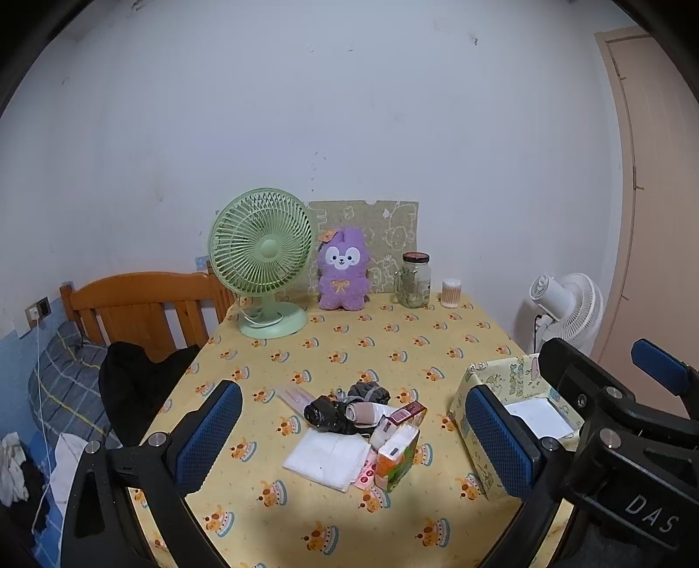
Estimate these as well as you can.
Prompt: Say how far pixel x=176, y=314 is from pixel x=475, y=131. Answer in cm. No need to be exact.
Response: approximately 114 cm

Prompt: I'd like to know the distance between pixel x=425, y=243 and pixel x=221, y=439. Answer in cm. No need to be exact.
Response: approximately 78 cm

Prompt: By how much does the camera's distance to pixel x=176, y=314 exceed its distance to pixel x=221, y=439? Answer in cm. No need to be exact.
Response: approximately 69 cm

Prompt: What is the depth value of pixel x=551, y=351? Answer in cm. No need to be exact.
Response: approximately 9 cm

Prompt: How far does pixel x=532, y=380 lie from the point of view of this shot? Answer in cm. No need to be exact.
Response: approximately 33 cm

